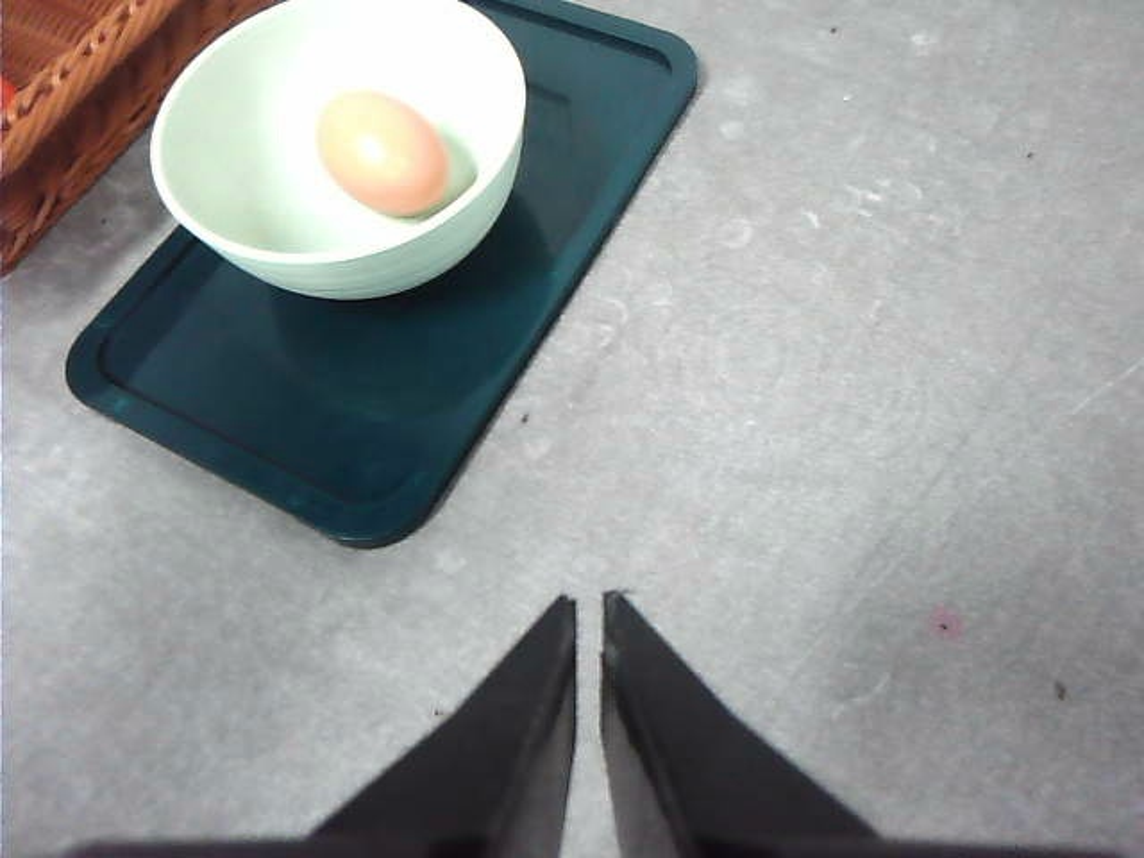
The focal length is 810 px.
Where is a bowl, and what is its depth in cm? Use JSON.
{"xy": [240, 174], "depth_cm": 31.3}
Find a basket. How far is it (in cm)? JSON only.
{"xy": [93, 67], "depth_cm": 30.6}
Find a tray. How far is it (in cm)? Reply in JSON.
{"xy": [344, 410], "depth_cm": 30.1}
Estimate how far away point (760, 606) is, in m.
0.266
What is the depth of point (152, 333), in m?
0.322
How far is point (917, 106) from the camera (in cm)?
35.5
